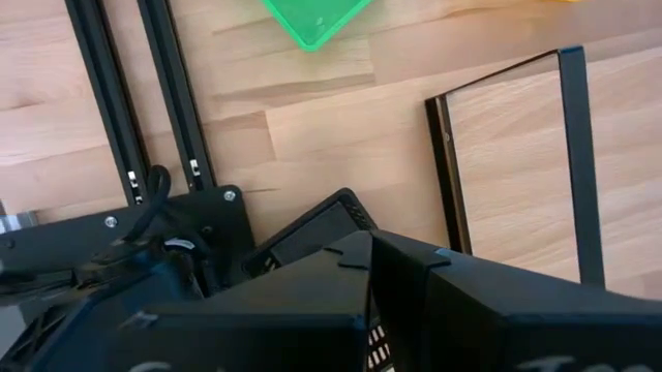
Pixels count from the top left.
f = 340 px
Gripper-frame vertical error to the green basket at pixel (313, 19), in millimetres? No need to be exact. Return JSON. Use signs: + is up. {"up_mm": 94}
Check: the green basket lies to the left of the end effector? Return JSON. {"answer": true}
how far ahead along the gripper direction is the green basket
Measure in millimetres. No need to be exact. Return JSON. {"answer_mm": 220}
